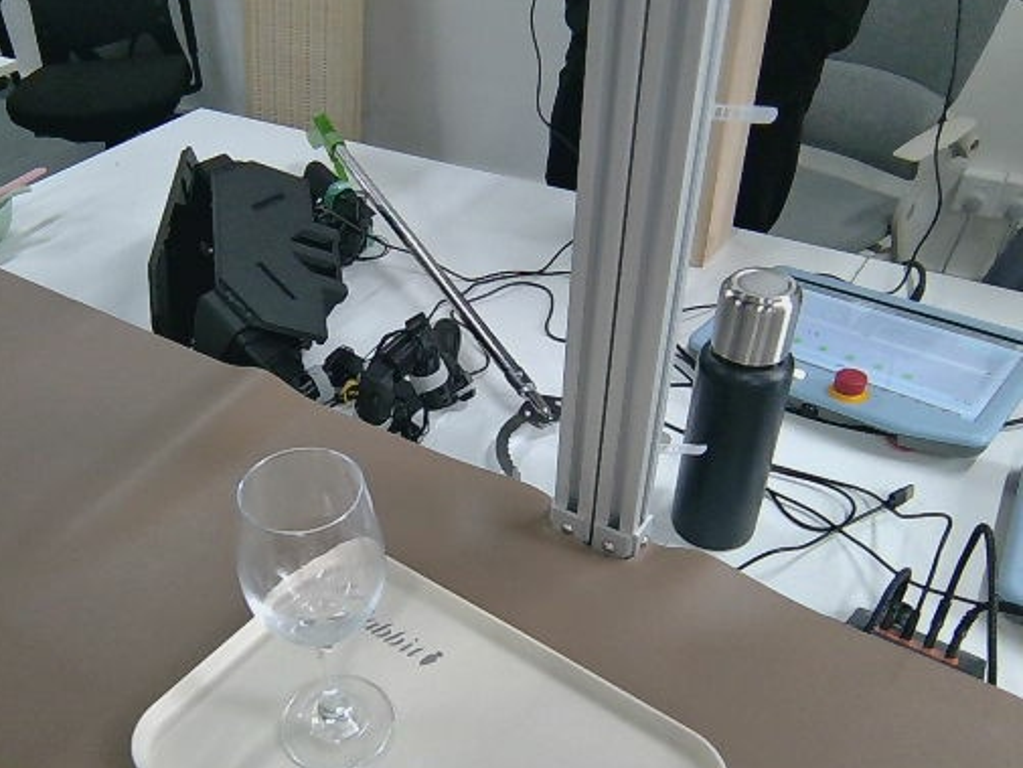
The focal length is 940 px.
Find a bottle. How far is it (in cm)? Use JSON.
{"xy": [746, 361], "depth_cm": 69.8}
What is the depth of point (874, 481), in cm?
86.0
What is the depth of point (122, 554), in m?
0.712
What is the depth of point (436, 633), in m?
0.630
